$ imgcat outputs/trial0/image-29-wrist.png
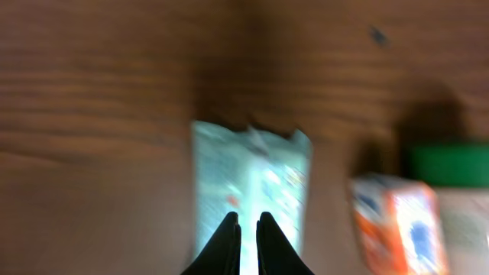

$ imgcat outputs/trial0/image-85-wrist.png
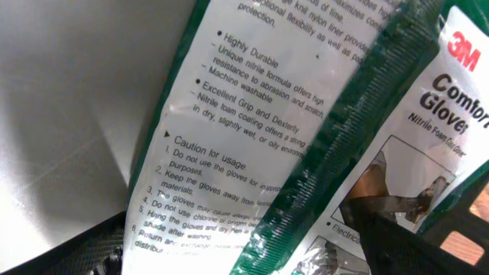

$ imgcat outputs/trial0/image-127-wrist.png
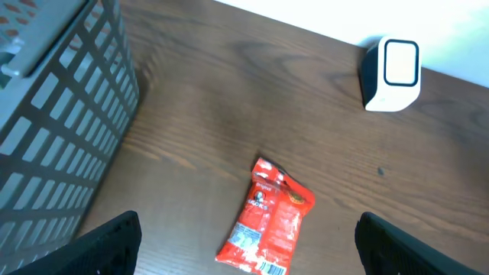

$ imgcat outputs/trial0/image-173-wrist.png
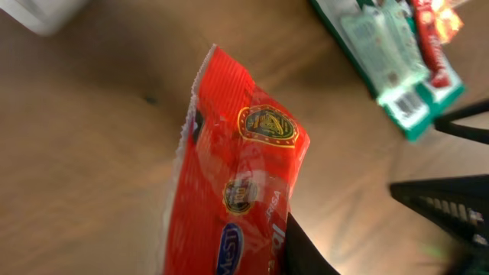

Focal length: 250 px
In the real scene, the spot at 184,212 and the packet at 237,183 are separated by 1.8 cm, point to point.
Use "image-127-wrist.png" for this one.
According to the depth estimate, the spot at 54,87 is 17.8 cm from the camera.
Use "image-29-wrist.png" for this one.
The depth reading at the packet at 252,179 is 16.6 cm.
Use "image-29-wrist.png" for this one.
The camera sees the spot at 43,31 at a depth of 17.8 cm.
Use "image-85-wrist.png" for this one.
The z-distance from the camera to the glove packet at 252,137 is 8.0 cm.
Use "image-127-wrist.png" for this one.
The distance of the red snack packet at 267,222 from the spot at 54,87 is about 30.4 cm.
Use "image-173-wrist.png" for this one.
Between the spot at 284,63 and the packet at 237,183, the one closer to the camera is the packet at 237,183.
